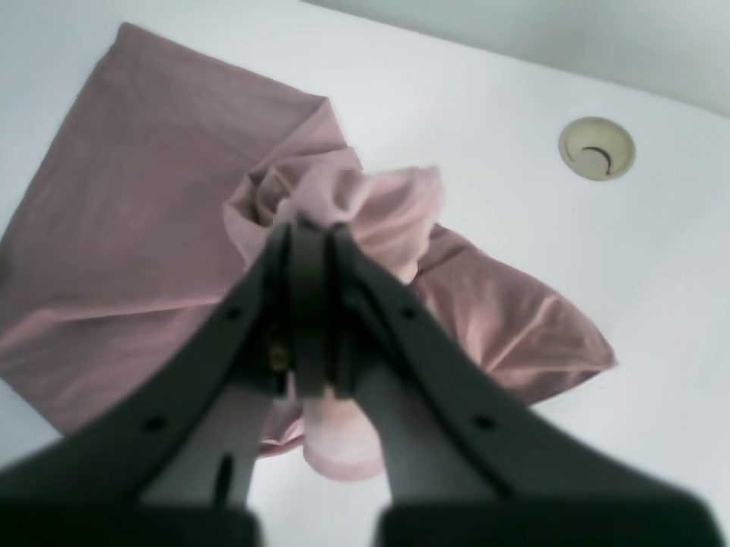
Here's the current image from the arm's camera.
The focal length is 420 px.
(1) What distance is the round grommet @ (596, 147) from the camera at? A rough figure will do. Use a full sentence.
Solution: The depth of the round grommet @ (596, 147) is 412 mm.
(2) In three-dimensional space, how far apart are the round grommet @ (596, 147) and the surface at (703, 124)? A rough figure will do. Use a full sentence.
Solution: The straight-line distance between the round grommet @ (596, 147) and the surface at (703, 124) is 109 mm.
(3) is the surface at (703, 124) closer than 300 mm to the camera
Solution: no
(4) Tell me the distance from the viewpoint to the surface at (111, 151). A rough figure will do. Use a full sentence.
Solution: The estimated depth of the surface at (111, 151) from the camera is 378 mm.
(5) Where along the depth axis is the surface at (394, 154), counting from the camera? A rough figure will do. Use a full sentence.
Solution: The surface at (394, 154) is at a depth of 396 mm.
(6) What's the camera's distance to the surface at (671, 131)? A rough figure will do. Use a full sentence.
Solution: The estimated depth of the surface at (671, 131) from the camera is 423 mm.
